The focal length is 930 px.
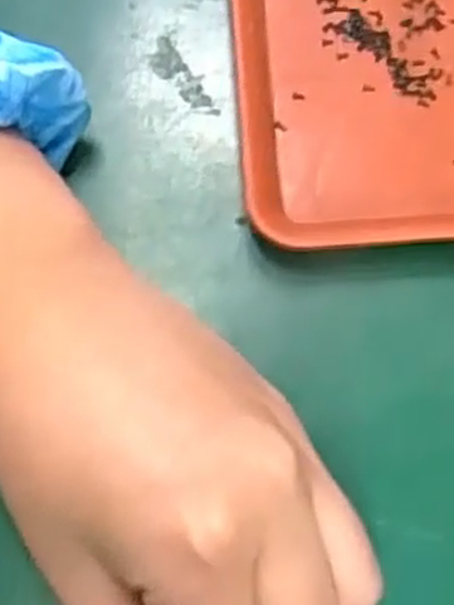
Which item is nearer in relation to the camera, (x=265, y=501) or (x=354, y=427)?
(x=265, y=501)

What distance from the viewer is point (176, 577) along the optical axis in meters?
0.228

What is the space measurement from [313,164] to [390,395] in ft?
0.269

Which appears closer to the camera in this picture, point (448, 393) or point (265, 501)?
point (265, 501)

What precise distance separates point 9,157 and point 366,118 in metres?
0.125

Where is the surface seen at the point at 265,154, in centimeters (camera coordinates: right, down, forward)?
(1.4, -5.2, 31.9)

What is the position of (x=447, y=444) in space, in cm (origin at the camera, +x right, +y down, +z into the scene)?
(7.1, 4.5, 30.7)

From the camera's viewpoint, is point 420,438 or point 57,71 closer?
point 57,71

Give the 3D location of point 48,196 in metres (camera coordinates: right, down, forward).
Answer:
(-0.053, -0.031, 0.275)

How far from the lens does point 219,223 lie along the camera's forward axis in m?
0.317

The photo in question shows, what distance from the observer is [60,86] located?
0.282 meters

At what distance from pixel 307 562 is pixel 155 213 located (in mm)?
128

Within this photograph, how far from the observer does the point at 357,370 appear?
1.026 ft

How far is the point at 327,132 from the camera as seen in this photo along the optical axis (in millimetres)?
321

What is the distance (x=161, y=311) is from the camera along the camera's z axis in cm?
27.3

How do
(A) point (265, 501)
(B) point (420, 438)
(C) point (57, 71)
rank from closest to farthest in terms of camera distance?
(A) point (265, 501), (C) point (57, 71), (B) point (420, 438)

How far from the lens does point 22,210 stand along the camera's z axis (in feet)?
0.888

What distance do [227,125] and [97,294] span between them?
0.292 feet

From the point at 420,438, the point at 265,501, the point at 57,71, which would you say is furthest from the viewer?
the point at 420,438

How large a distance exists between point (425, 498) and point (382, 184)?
4.05 inches

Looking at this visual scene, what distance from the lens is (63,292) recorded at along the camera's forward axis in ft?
0.871

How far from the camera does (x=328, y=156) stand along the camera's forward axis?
1.043ft
